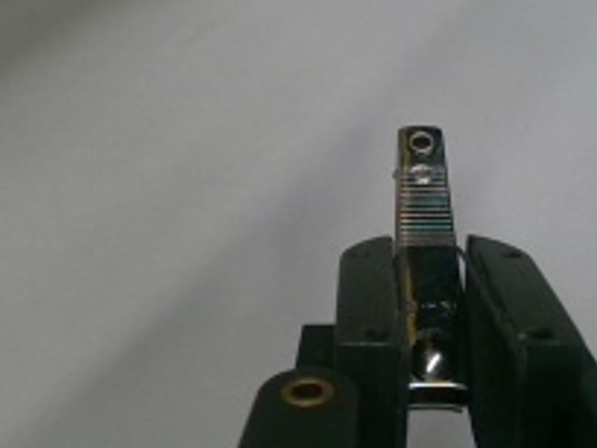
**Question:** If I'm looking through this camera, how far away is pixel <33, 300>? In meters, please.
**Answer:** 0.147

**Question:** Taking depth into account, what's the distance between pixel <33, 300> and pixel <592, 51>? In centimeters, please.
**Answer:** 16.4

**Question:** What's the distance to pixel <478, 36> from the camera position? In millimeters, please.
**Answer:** 184

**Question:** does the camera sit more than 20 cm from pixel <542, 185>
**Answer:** no

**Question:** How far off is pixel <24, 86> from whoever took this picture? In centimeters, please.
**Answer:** 17.4

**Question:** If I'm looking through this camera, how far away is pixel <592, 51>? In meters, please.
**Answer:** 0.181

